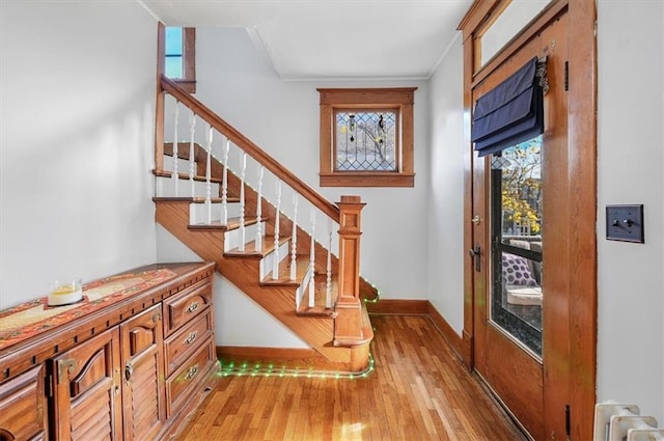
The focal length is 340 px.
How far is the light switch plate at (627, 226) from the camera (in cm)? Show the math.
Edges: (605, 223), (644, 223)
Actual size: about 12.4 cm
Size in pixels = 644 - 605 = 39 px
Depth = focal length * actual size / size in pixels = 340 * 12.4 / 39 = 108.1 cm
